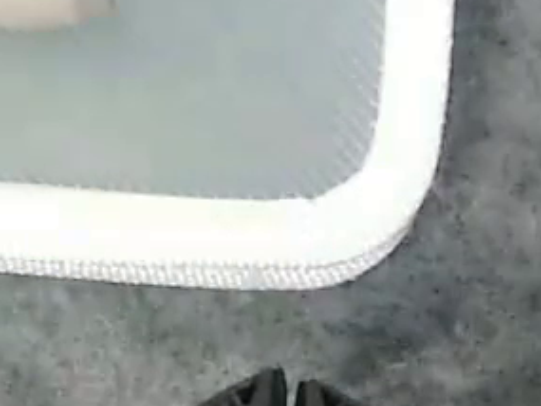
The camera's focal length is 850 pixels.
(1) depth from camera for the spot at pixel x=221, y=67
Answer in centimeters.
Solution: 16.0 cm
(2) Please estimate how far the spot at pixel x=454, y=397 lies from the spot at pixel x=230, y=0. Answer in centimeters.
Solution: 8.2 cm
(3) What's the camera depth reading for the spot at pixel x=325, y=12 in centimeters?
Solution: 15.9 cm
